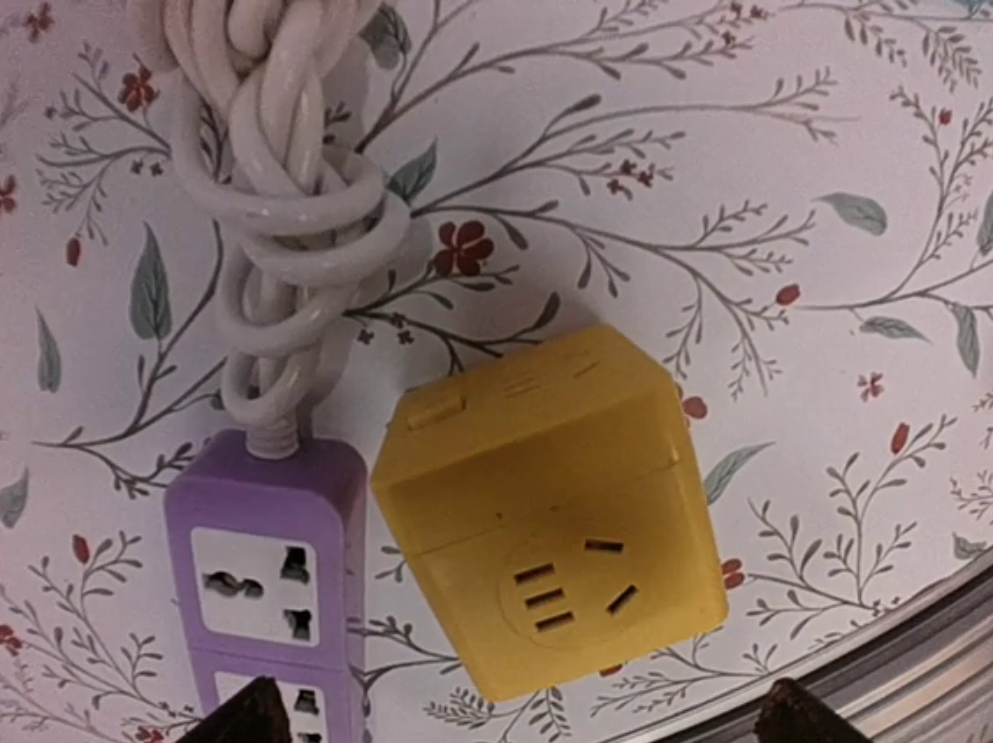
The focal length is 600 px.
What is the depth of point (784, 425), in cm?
17.1
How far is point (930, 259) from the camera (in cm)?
15.8
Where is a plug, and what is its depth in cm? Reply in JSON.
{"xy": [536, 482], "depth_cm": 10.5}
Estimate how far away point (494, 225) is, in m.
0.147
